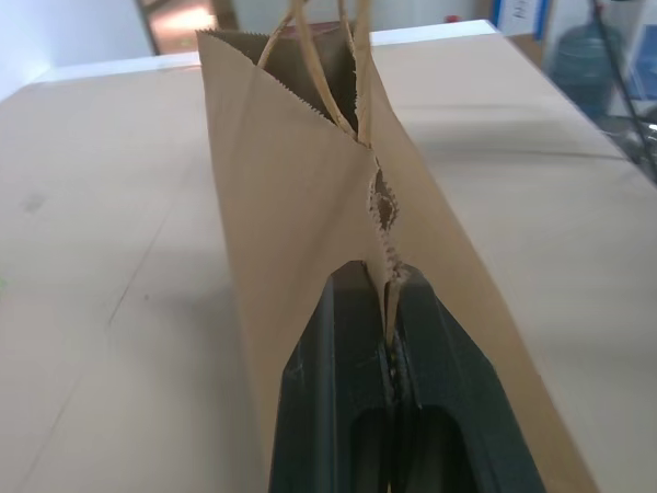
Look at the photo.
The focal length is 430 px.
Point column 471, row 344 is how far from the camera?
6.8 centimeters.

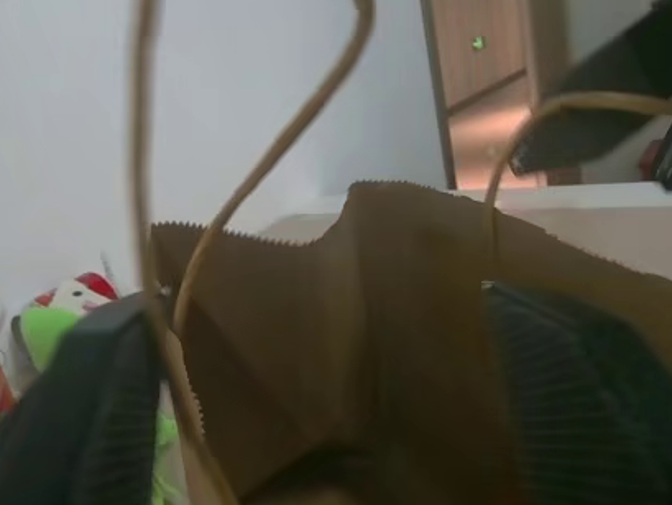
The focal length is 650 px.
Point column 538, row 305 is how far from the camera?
9.0 centimeters.

